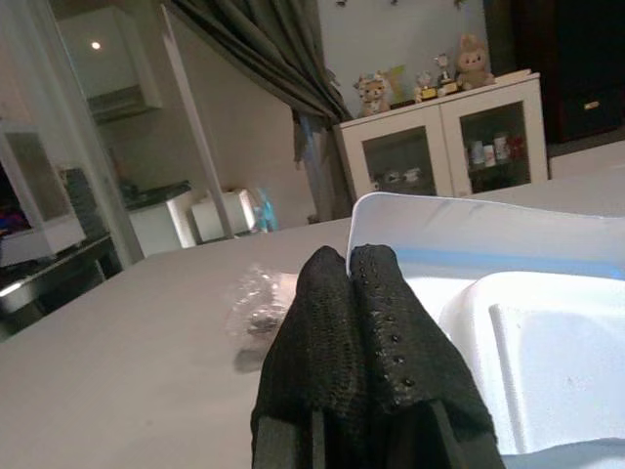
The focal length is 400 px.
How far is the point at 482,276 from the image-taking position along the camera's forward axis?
0.145 metres

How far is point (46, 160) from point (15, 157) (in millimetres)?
118

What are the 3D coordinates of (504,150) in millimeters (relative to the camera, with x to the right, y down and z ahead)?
(681, -297, 1429)

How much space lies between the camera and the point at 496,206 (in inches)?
5.09

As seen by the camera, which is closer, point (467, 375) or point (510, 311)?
point (467, 375)

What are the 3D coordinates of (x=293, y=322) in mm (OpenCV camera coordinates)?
(-4, 16, 69)

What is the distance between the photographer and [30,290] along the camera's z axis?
103.0 cm

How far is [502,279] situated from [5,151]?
1312 mm

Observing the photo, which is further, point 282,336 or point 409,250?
point 409,250

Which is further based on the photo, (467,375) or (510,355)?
(510,355)

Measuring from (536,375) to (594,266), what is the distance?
7.5 centimetres

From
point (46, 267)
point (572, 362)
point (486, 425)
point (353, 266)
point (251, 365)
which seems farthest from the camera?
point (46, 267)

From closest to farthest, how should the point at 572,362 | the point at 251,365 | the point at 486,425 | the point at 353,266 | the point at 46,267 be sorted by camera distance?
the point at 486,425
the point at 353,266
the point at 572,362
the point at 251,365
the point at 46,267

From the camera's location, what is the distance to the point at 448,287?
140 mm

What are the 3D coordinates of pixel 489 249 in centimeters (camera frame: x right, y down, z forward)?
(6.3, 0.6, 14.4)

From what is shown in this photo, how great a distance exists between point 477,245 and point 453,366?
0.089 metres

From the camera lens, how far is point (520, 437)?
9.9 cm

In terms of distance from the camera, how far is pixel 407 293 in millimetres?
75

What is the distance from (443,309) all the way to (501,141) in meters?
1.467

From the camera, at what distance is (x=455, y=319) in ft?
0.424

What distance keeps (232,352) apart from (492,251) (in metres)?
0.274

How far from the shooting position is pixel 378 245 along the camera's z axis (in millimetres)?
95

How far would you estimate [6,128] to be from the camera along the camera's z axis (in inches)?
42.47
